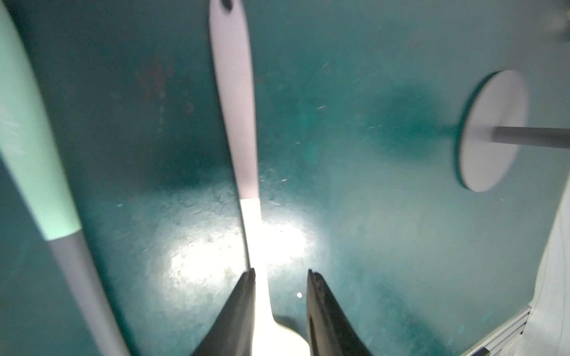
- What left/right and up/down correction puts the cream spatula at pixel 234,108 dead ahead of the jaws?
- 29mm to the left; 66mm up
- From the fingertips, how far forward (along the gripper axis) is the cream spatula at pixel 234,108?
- 63mm
